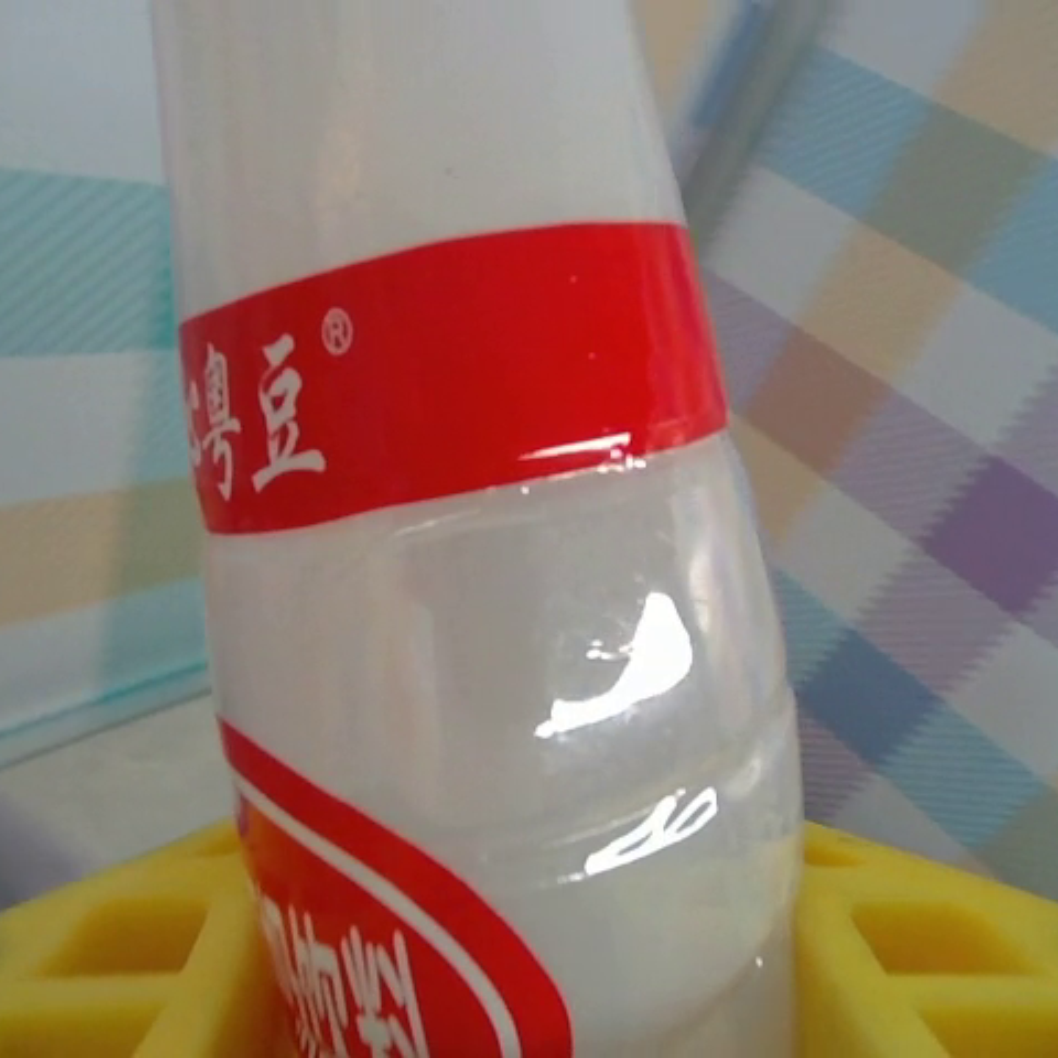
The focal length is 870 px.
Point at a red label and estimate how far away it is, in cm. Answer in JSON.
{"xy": [463, 364], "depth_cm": 6.0}
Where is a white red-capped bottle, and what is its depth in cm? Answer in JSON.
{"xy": [499, 655], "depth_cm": 5.9}
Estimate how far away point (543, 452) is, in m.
0.061
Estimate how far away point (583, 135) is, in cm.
6.4
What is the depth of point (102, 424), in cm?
45.1
